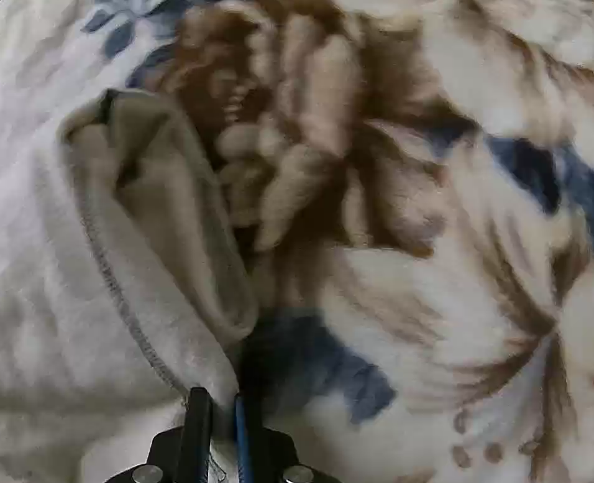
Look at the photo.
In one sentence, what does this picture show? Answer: A gripper at the bottom edge is at a folded piece of cream fabric with a dark stitched seam, which lies on a soft floral-patterned cloth in brown, cream and blue.
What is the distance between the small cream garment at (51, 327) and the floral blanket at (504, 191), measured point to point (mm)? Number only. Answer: 189
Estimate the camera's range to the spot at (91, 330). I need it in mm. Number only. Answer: 124
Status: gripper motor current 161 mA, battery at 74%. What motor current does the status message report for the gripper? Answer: The gripper motor current is reported as 161 mA.
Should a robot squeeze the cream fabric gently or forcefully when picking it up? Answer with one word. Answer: Gently
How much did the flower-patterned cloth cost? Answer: The photo can't tell us what it cost.
